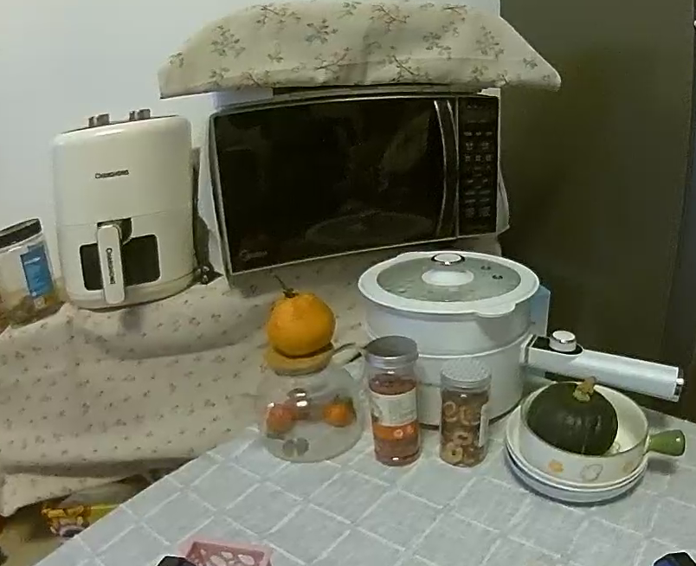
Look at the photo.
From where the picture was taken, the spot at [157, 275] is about 807 mm away.
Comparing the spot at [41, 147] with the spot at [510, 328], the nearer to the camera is the spot at [510, 328].
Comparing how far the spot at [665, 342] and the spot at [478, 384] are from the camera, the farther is the spot at [665, 342].
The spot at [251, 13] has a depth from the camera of 663 mm.
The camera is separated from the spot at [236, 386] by 864 mm.
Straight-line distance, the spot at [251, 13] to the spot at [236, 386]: 580 mm.
